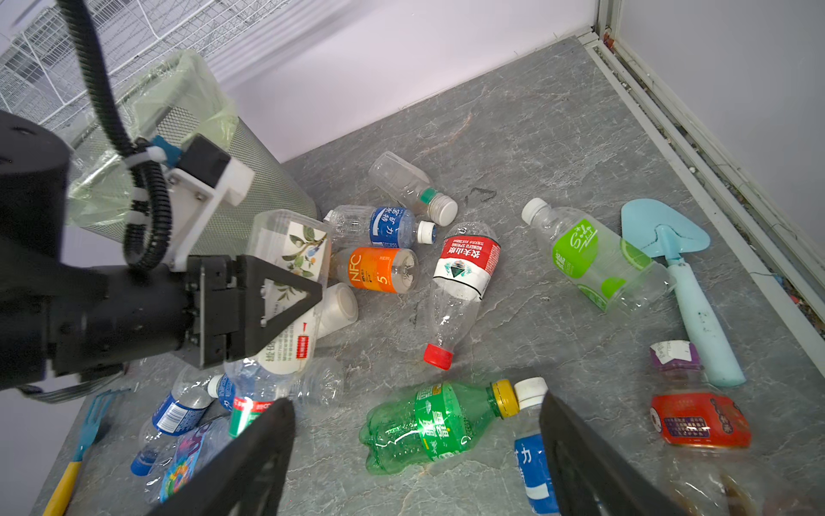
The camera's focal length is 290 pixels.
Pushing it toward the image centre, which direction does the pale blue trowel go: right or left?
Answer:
left
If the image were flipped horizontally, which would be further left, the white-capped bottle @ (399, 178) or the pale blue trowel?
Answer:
the pale blue trowel
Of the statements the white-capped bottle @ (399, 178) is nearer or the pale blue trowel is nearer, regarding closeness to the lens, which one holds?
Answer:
the pale blue trowel is nearer
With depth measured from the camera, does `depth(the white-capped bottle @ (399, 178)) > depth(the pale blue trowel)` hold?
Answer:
yes
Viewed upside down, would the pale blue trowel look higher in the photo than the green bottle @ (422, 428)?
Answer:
no
